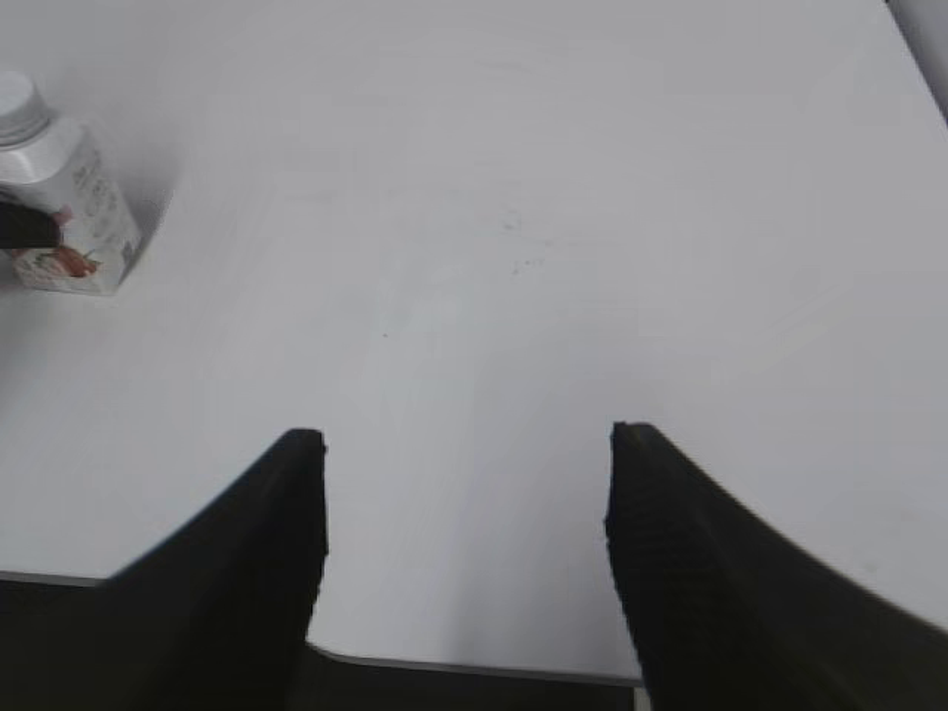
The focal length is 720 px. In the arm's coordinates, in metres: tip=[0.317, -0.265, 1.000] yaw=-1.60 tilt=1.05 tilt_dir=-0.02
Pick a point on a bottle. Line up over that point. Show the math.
Bottle: at (67, 208)
Going straight down, the gripper lands: below the picture
Offset right in the picture ~ -0.215 m
Offset up in the picture ~ 0.237 m
Picture right, in the arm's axes = (cos(yaw), sin(yaw)) = (cos(-1.60), sin(-1.60)) = (-0.029, -1.000)
Picture up, in the arm's axes = (-sin(yaw), cos(yaw)) = (1.000, -0.029)
Move = offset right * picture right + offset up * picture up = -0.215 * (-0.029, -1.000) + 0.237 * (1.000, -0.029) = (0.243, 0.208) m
Target = tip + move = (0.317, -0.265) + (0.243, 0.208) = (0.560, -0.057) m
Distance to move = sqrt(0.243**2 + 0.208**2) = 0.320 m
Lined up to begin with (within 0.02 m)? 0.320 >= 0.02, so no
